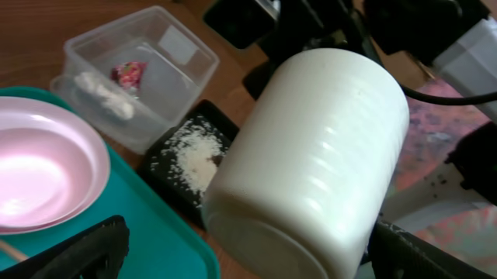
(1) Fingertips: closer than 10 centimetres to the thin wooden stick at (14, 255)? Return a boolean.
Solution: False
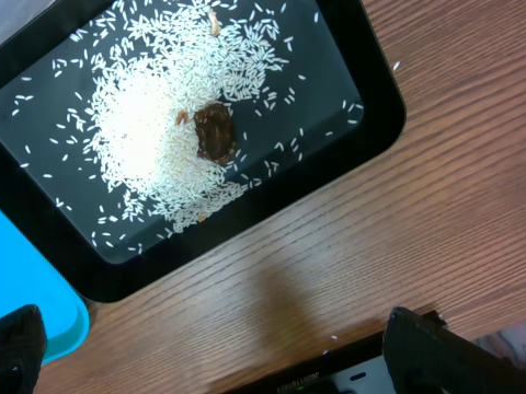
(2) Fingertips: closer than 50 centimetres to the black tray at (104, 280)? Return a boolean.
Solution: True
